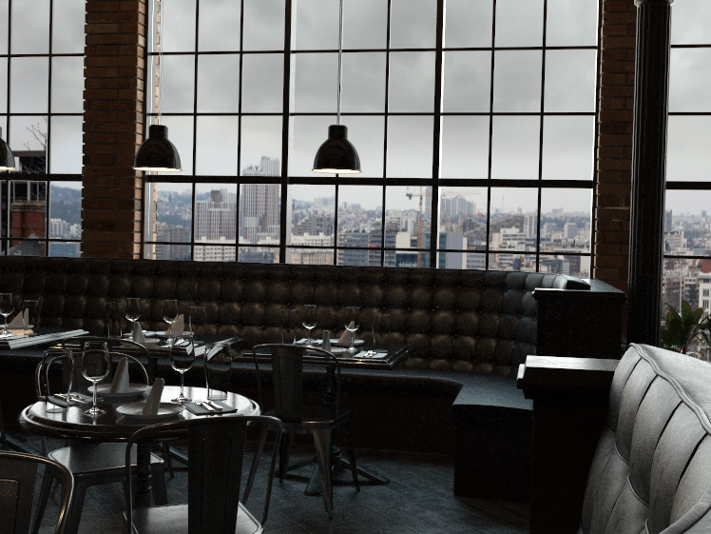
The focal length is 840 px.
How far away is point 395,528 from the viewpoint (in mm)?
4062

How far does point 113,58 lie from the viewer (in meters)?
6.99

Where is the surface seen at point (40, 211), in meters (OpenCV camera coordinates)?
(-2.71, -0.48, 7.39)

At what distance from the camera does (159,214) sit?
23.5 feet

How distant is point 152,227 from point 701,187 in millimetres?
4412

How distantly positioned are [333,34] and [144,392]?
423 cm

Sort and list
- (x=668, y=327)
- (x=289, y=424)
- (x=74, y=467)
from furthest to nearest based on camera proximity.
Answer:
(x=668, y=327)
(x=289, y=424)
(x=74, y=467)

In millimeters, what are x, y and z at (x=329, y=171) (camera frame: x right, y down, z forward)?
(-153, -562, 4993)

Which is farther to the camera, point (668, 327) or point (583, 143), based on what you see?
point (583, 143)

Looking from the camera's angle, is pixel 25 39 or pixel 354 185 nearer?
pixel 354 185

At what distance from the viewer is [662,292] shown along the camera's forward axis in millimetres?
6295

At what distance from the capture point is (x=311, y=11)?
6839 mm

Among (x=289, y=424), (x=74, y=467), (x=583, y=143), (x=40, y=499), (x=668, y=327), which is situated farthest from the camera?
(x=583, y=143)

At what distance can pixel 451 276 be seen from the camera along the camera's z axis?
607 cm

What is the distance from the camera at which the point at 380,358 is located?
14.8ft

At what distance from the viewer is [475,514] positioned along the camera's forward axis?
14.1 feet

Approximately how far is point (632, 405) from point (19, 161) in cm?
719

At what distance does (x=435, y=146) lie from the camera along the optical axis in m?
6.56

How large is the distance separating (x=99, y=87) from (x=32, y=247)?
1523 mm

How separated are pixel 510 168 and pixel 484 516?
3.09 meters

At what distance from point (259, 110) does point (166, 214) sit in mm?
1174

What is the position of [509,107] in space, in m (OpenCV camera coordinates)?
(1.20, -1.24, 6.51)

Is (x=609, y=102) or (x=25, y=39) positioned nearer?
(x=609, y=102)
